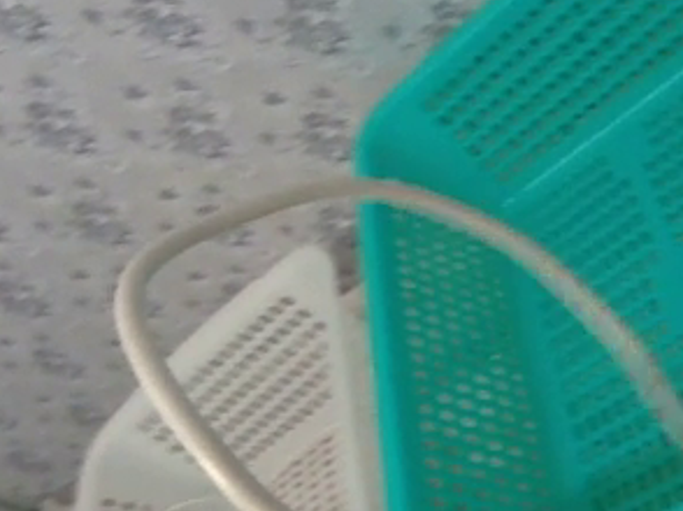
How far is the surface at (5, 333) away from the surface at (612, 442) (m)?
0.536

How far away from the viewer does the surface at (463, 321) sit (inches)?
19.9

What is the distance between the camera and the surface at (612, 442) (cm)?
44.5

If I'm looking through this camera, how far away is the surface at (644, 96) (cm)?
54.2

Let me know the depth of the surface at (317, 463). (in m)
0.622

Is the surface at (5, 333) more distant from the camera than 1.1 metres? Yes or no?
no

